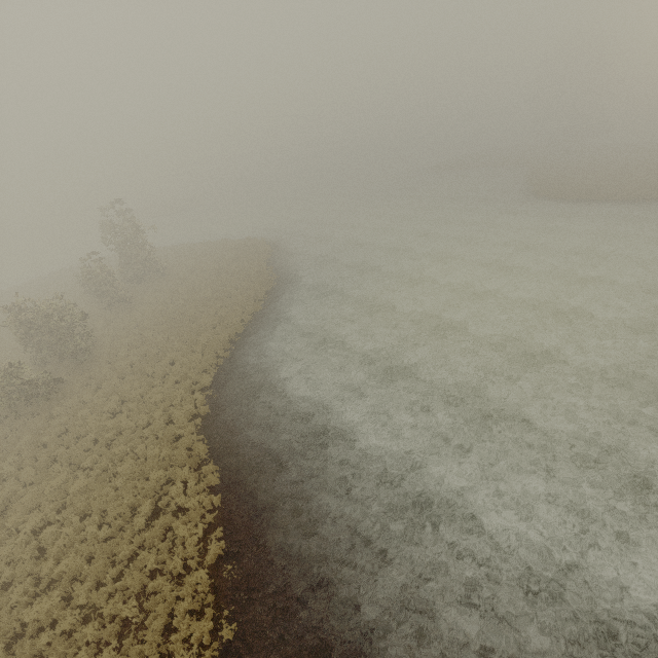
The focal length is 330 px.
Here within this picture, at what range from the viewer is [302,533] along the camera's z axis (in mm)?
11086

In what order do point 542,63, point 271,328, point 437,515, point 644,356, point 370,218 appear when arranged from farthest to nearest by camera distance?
point 542,63
point 370,218
point 271,328
point 644,356
point 437,515

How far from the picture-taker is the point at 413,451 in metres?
13.3

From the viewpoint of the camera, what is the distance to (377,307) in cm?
2370

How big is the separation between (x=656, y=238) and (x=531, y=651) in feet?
108

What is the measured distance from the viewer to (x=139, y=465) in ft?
46.3

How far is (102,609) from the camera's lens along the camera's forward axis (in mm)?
9359

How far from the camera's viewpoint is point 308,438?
47.4ft

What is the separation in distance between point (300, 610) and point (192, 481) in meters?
6.09

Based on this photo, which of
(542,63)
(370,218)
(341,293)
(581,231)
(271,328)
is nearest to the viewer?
(271,328)

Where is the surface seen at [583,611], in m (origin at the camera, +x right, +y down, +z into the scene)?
(6.64, 7.37, 8.59)

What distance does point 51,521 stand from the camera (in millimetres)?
12422

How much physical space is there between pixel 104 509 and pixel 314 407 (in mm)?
9058

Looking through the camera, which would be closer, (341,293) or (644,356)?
(644,356)

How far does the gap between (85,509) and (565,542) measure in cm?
1690

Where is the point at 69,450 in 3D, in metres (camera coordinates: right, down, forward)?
(-12.04, 5.65, 15.26)

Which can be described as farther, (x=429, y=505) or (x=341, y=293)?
(x=341, y=293)

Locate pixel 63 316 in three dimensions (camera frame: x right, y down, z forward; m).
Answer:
(-16.23, -0.78, 20.09)

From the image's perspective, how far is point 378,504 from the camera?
11617mm

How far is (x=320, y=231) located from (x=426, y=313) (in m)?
23.8

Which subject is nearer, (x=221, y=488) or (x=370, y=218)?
(x=221, y=488)
